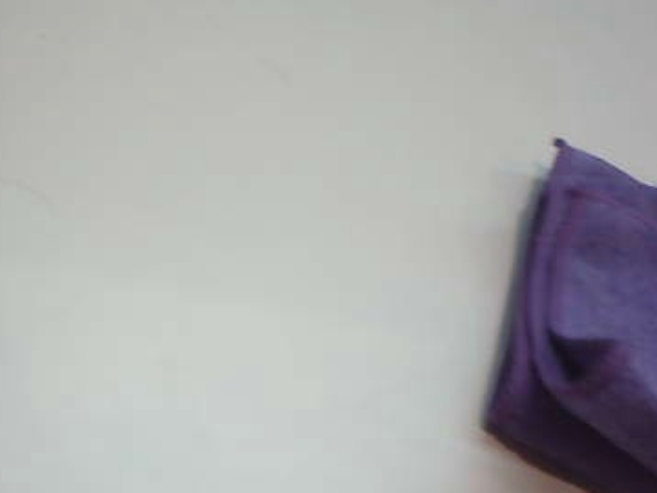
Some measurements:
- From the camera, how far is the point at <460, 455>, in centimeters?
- 24.2 cm or so.
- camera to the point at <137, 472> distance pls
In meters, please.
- It's 0.207 m away.
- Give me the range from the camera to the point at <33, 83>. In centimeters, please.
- Estimated at 31.0 cm.
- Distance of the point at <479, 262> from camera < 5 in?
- No
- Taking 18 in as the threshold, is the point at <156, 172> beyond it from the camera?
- No
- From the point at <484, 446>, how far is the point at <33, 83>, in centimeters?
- I get 20.8 cm.
